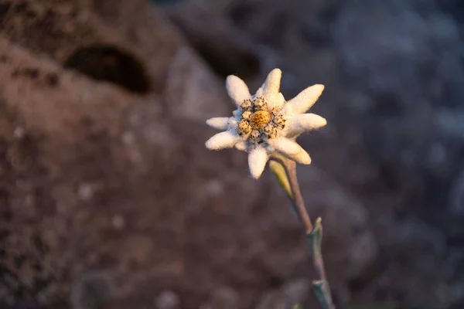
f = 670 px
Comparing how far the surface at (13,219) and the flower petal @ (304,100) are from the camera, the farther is the surface at (13,219).
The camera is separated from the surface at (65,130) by 355 millimetres.
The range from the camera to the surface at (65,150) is 354 millimetres.
